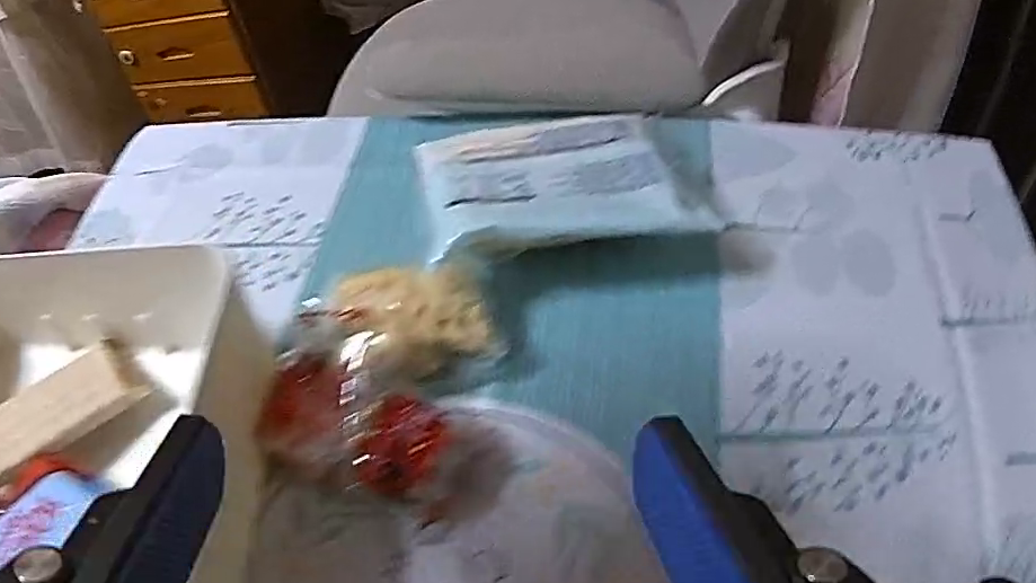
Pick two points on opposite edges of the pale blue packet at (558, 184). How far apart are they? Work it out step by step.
Real span ≈ 13.3 cm
Opposite edges: (425, 199), (676, 171)
Span in pixels = sqrt((676 - 425)^2 + (199 - 171)^2) = 253 px
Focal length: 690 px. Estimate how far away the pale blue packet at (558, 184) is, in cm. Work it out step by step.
Distance = focal length * real span / span in pixels = 690 * 13.3 / 253 = 36.3 cm
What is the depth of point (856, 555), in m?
0.242
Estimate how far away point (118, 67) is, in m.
1.442
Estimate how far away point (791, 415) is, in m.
0.293
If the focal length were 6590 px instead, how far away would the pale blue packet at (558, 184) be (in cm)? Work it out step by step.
Distance = focal length * real span / span in pixels = 6590 * 13.3 / 253 = 346.4 cm
